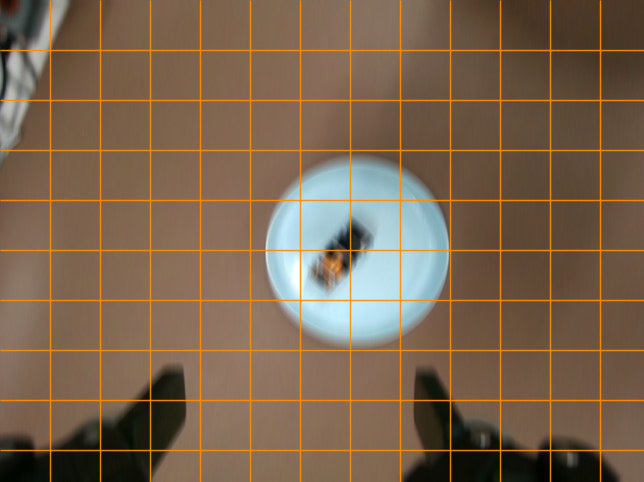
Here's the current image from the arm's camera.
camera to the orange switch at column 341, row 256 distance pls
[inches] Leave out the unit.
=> 14.7
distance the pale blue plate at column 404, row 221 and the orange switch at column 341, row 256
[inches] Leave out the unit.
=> 3.1
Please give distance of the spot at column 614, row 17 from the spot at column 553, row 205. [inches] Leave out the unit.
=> 7.6
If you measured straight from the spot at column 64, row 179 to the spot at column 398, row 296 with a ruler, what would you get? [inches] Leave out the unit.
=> 14.7
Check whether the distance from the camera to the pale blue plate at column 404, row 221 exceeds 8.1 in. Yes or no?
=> Yes
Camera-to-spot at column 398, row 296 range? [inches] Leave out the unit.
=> 16.0
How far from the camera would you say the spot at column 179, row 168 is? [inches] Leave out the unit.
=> 16.0
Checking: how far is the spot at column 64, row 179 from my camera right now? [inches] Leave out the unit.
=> 16.1
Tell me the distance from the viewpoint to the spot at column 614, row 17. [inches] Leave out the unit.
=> 15.2
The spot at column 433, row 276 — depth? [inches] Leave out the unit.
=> 15.7
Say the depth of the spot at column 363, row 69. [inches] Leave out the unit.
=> 15.6
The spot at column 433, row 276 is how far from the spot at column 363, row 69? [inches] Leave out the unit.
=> 8.8
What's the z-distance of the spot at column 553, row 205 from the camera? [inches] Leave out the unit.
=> 15.8
